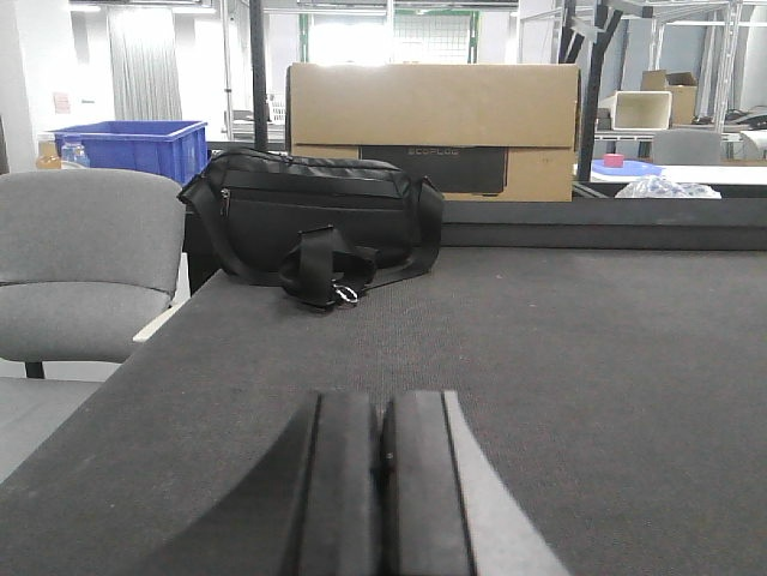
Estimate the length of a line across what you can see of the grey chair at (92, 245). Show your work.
Actual size ≈ 39.2 cm
Endpoints: (92, 169), (92, 360)
Apparent size = 360 - 169 = 191 px
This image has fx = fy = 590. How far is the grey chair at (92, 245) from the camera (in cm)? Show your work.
Depth = focal length · actual size / apparent size = 590 · 39.2 / 191 = 121.1 cm
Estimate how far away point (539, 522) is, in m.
0.347
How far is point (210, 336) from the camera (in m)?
0.609
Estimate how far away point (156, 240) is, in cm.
119.7
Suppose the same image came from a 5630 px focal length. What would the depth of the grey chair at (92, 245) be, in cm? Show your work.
Depth = focal length · actual size / apparent size = 5630 · 39.2 / 191 = 1155.5 cm
